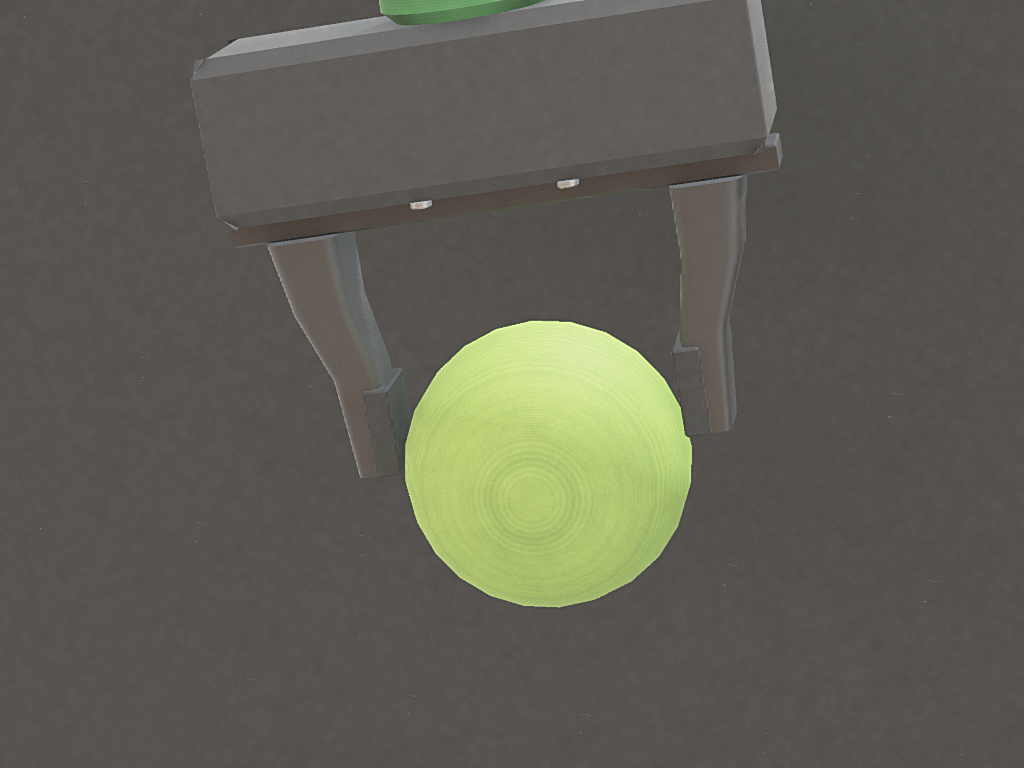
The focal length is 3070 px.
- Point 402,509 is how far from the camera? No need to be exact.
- About 947 millimetres
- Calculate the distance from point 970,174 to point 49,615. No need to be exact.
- About 399 millimetres
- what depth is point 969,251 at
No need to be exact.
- About 805 millimetres
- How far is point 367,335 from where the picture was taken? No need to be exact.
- About 717 millimetres
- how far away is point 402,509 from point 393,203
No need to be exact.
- About 264 millimetres
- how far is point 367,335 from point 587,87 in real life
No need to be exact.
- About 83 millimetres
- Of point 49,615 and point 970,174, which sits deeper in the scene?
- Point 49,615
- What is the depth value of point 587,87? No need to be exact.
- About 679 millimetres
